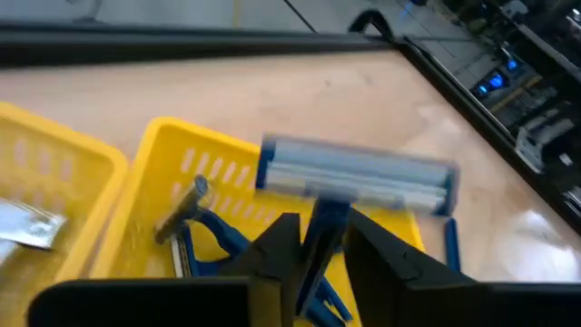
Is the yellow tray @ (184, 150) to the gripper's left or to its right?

To grasp the yellow tray @ (184, 150), the jaws have to slide left.

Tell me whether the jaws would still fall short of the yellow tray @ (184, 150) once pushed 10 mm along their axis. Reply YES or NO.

YES

